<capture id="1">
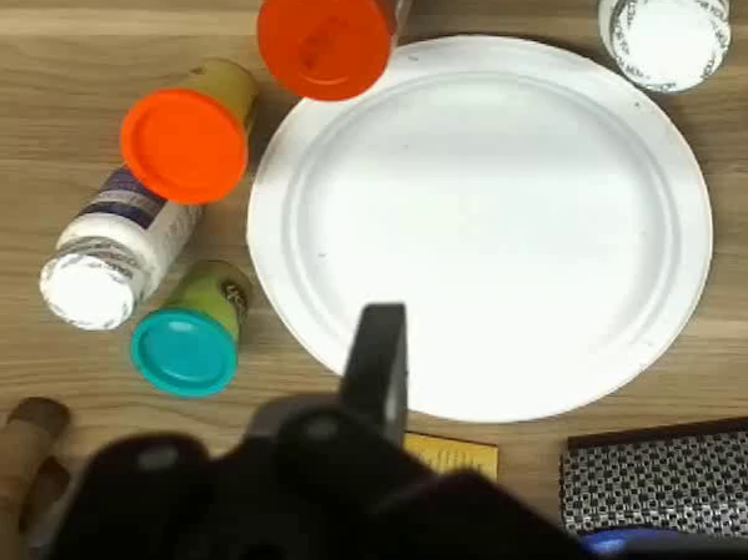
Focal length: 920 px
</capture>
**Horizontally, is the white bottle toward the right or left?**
left

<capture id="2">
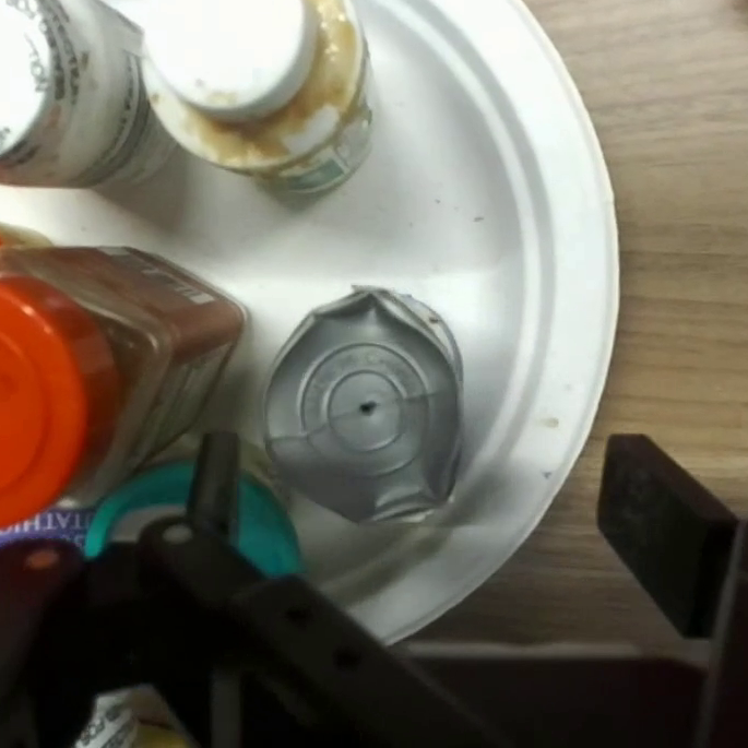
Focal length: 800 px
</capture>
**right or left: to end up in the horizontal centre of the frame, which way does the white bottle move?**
right

